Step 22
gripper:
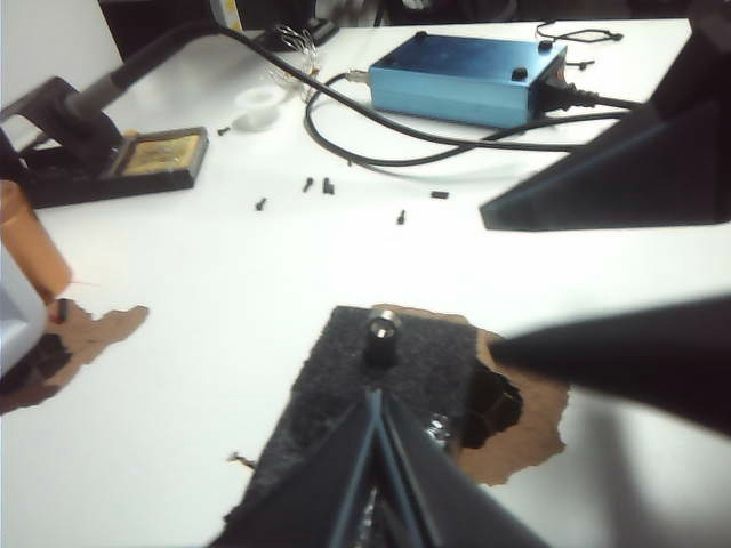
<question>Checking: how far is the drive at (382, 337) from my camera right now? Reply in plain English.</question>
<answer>I'd say 217mm.</answer>
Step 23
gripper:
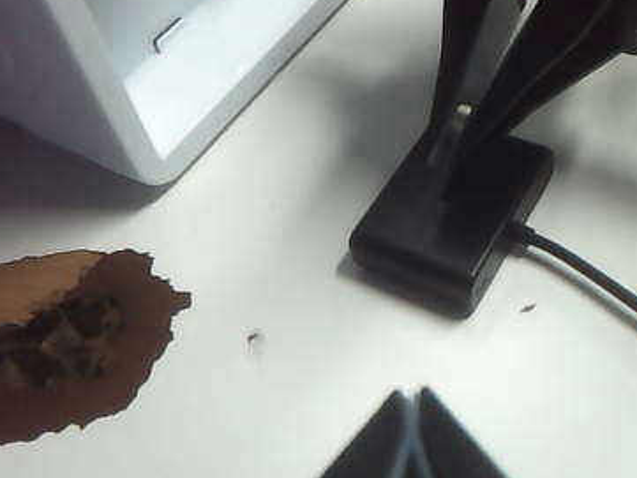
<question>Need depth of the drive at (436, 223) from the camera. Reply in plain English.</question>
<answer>Looks like 280mm.</answer>
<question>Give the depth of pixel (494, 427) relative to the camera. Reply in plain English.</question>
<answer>Its depth is about 254mm.</answer>
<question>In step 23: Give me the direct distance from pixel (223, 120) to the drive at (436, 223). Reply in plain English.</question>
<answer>About 122mm apart.</answer>
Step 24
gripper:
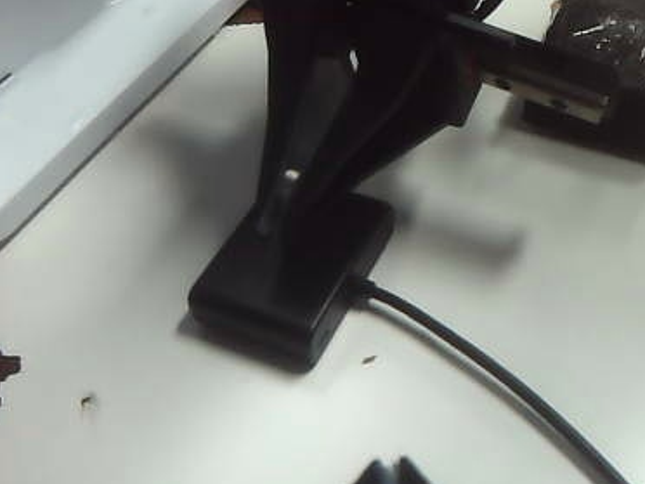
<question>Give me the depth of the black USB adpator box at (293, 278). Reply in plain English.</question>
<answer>Roughly 281mm.</answer>
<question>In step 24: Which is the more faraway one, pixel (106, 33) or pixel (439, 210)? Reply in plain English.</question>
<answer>Pixel (106, 33) sits farther back.</answer>
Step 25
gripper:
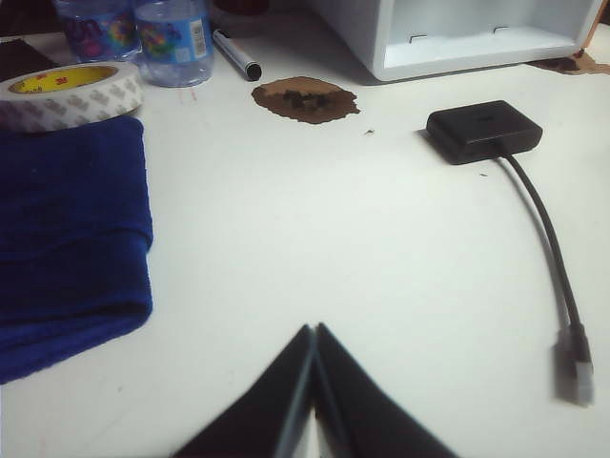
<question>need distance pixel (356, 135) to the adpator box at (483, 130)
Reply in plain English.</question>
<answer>My estimate is 97mm.</answer>
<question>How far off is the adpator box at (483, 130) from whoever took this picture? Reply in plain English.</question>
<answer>I'd estimate 325mm.</answer>
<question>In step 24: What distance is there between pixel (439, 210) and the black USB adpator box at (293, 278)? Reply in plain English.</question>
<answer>Approximately 76mm.</answer>
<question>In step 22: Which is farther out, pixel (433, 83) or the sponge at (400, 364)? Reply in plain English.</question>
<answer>Pixel (433, 83), it's more distant.</answer>
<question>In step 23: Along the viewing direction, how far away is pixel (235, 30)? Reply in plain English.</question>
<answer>It's 374mm away.</answer>
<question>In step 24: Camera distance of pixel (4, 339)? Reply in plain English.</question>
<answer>About 307mm from the camera.</answer>
